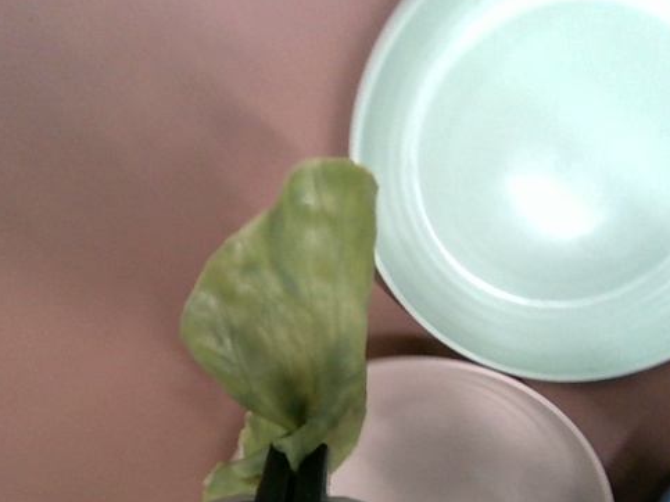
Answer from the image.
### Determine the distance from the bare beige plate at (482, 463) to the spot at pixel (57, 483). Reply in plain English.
Estimated: 24 cm.

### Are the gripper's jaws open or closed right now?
The gripper is closed on the base of a leaf.

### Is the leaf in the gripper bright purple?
No, it's green.

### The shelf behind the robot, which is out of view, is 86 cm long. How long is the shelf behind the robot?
86 cm

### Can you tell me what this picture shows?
A dark gripper holds a green lettuce-like leaf above a pinkish-brown surface with a pale green plate and a pale pinkish-beige plate.

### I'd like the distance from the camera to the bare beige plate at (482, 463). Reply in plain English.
Depth: 28 cm.

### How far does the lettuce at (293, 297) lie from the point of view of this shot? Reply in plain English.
The camera is 14 cm from the lettuce at (293, 297).

